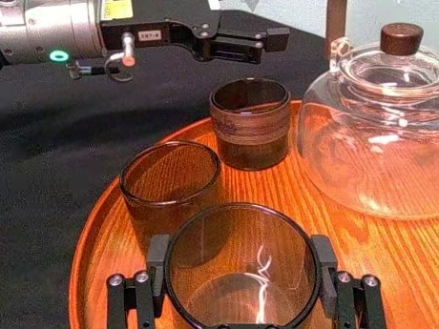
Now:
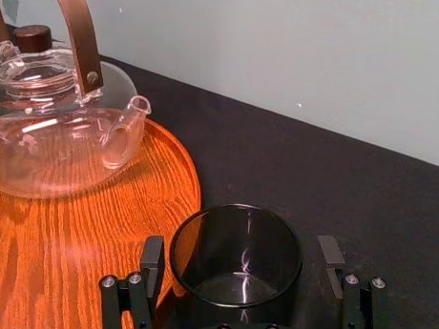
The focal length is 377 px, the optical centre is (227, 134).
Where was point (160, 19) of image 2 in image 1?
out of view
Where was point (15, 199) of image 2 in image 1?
[345, 210]
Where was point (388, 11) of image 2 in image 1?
out of view
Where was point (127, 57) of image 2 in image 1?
hidden
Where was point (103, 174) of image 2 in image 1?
out of view
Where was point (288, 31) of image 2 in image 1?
out of view
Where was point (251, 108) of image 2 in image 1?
out of view
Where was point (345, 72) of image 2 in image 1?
out of view
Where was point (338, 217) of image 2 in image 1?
out of view
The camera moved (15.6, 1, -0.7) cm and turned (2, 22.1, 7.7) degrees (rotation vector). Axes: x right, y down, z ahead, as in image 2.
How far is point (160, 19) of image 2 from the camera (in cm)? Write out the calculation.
In image 1: out of view, so can't triangulate
Depth ≈ 49.4 cm
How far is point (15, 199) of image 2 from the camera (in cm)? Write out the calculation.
In image 1: (345, 210)
Lens distortion: small
With the camera's turn undone = (345, 210) rotated by (-2, -22.1, -7.7) degrees = (206, 214)
Parallax in x = 206 − 15 = 191 px
Pixels from centre = 206 − 227 = -21 px
Depth = (focal length × move right − pixels from centre × move ahead) ÷ parallax = (377 × 15.6 − (-21) × (-0.7)) ÷ 191 = (5881.2 − 14.7) ÷ 191 = 5866.5 ÷ 191 = 30.7 cm
